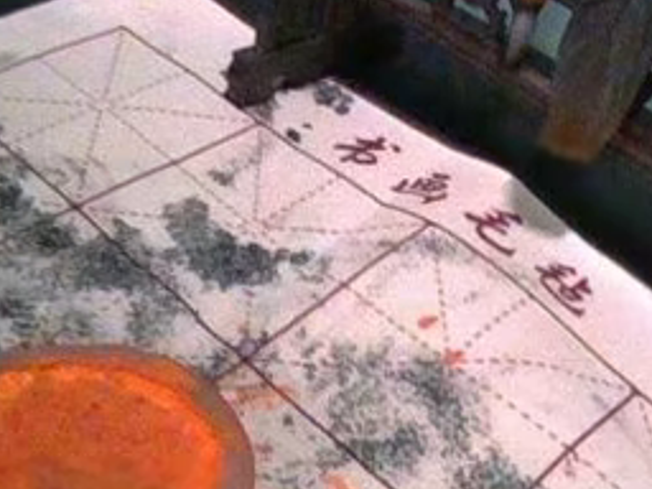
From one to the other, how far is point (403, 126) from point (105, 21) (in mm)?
158

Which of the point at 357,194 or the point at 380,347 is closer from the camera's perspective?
the point at 380,347

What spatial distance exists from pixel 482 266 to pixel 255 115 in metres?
0.132

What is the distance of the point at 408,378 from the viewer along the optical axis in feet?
1.118

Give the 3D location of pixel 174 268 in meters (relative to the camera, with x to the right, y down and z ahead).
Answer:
(-0.056, 0.009, 0.370)

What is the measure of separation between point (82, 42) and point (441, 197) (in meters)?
0.192

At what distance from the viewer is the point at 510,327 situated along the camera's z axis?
0.355 metres

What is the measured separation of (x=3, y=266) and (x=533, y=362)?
19.1cm

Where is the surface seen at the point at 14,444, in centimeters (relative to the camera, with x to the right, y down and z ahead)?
(-9.1, 5.8, 29.0)

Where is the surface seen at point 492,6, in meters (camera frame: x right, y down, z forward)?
(0.064, -0.092, 0.389)

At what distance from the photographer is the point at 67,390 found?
0.307 m

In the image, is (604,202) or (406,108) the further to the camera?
(406,108)

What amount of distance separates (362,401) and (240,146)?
0.467 ft

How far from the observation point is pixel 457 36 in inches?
15.86

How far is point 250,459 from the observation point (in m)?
0.295

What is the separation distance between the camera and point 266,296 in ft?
1.203

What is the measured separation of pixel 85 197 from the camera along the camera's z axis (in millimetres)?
393

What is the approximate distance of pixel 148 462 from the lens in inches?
11.44

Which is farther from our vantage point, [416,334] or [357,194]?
[357,194]

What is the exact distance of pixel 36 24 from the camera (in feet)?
1.580

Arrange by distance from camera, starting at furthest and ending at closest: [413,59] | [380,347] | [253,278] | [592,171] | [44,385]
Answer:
[413,59] > [592,171] > [253,278] > [380,347] > [44,385]

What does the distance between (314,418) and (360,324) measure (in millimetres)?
43

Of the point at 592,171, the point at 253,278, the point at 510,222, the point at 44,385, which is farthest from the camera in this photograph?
the point at 592,171
